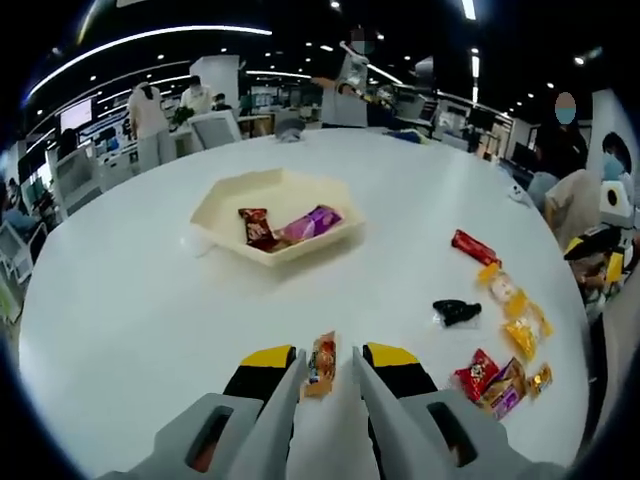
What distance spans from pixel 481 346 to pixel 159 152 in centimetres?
222.7

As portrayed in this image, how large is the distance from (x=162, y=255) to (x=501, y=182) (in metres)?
1.15

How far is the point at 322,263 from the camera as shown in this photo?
21.0 centimetres

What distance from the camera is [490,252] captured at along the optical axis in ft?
0.73

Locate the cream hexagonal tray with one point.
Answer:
[215, 232]

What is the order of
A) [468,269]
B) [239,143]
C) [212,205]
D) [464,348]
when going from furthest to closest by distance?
[239,143] → [212,205] → [468,269] → [464,348]

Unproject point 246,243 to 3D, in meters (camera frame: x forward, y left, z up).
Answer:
(0.208, 0.081, 0.004)

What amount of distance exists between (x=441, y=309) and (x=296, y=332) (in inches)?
4.90

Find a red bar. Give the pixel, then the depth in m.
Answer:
(473, 247), 0.230 m

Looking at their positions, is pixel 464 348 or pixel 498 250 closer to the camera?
pixel 464 348

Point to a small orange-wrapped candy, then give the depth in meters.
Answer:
[321, 362], 0.112 meters

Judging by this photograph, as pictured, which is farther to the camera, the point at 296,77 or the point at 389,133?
the point at 296,77

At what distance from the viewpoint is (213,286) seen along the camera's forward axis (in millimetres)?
175

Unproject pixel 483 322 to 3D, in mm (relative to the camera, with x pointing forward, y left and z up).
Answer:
(153, -153, -73)

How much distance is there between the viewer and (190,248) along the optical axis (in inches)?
8.44

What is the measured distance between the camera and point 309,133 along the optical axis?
902mm

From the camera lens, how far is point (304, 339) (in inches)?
5.68

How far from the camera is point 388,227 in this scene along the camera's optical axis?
272 millimetres

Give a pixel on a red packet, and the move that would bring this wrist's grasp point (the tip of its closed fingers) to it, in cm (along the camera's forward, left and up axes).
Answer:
(478,372), offset (-2.1, -11.4, -4.1)

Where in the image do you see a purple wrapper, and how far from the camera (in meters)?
(312,222), 0.225 meters

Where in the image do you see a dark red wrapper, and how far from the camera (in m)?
[254, 227], 0.214 m

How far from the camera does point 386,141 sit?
90.9 centimetres

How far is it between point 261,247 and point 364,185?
0.26 m
